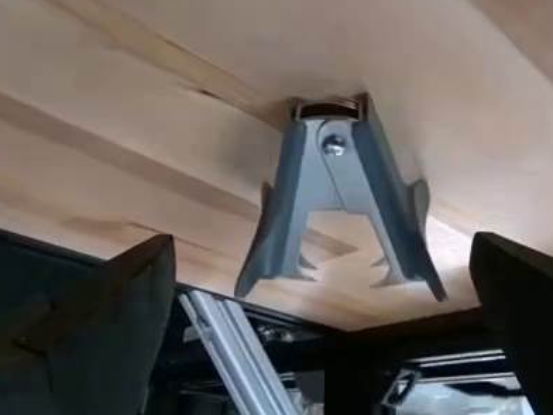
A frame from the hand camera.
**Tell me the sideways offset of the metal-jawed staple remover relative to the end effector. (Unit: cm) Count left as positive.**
-0.2

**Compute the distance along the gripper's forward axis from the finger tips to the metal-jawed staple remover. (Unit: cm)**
1.0

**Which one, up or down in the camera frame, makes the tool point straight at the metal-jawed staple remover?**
up

